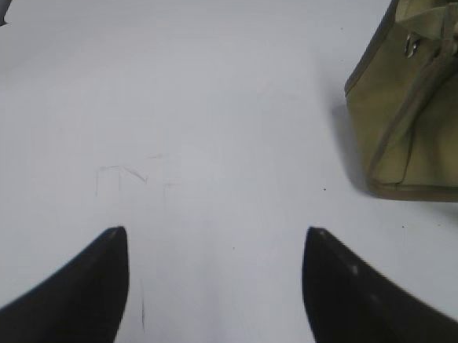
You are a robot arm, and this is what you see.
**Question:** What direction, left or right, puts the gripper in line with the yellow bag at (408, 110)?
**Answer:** right

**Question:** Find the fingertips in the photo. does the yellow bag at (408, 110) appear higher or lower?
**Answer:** higher

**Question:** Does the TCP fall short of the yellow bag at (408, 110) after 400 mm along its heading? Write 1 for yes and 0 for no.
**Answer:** 0

